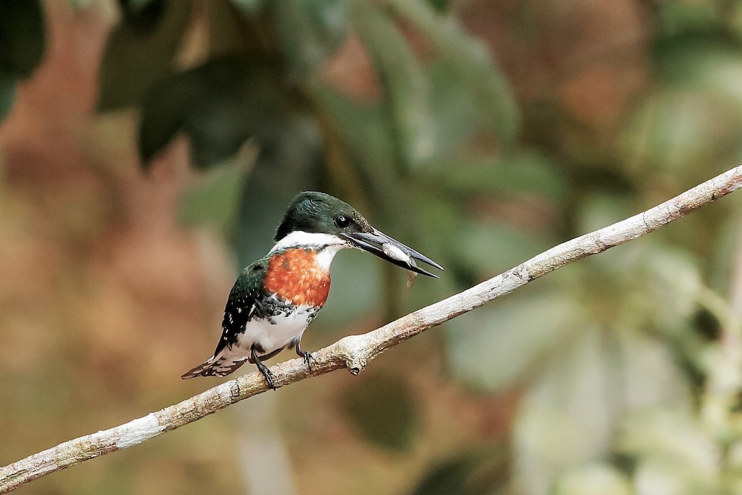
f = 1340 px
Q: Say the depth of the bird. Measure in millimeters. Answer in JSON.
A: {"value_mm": 593}
